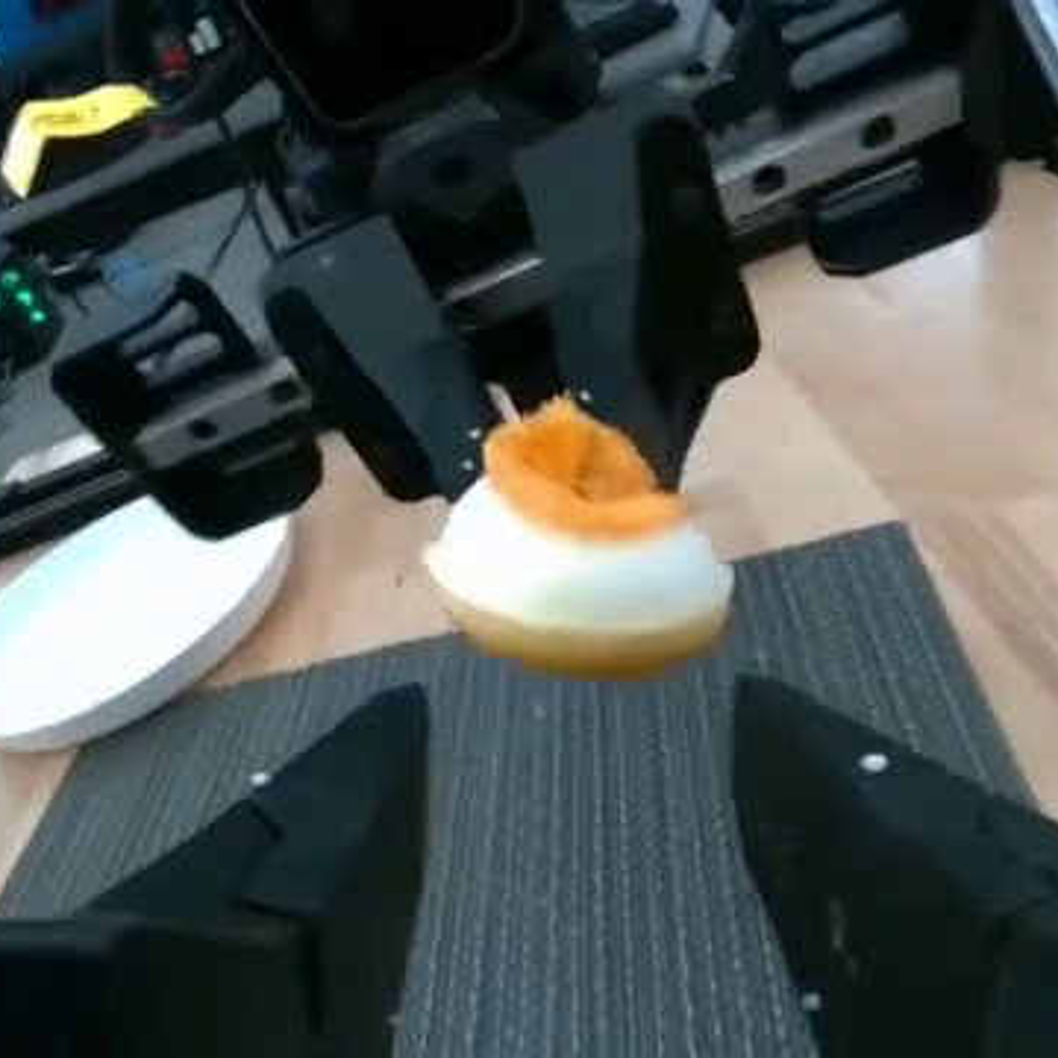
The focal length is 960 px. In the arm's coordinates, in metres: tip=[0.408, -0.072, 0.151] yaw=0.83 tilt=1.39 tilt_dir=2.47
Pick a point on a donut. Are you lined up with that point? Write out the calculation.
Donut: at (580, 574)
Spot straight below the gripper: (571, 705)
Gap right in the image ~ 0.006 m
Gap up in the image ~ 0.003 m
Image right, in the arm's axes = (cos(yaw), sin(yaw)) = (cos(0.83), sin(0.83)) = (0.675, 0.738)
Image up, in the arm's axes = (-sin(yaw), cos(yaw)) = (-0.738, 0.675)
Move = gap right * image right + gap up * image up = 0.006 * (0.675, 0.738) + 0.003 * (-0.738, 0.675) = (0.002, 0.006) m
Target = tip + move = (0.408, -0.072) + (0.002, 0.006) = (0.410, -0.066) m
Length of the move = sqrt(0.002**2 + 0.006**2) = 0.006 m
Lined up (within 0.02 m)? 0.006 < 0.02, so yes
